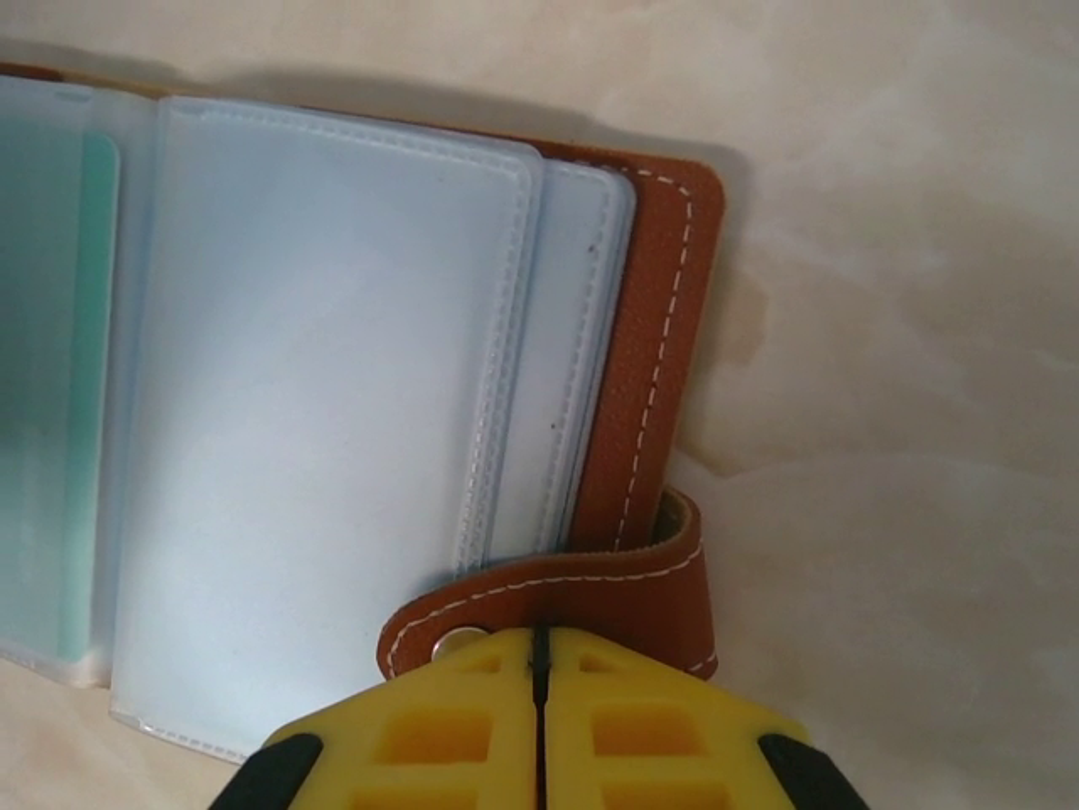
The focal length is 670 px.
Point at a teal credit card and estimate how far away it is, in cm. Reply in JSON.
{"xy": [58, 172], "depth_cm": 9.6}
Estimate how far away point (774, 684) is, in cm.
9.0
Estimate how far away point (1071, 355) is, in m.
0.075
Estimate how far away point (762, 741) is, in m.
0.062
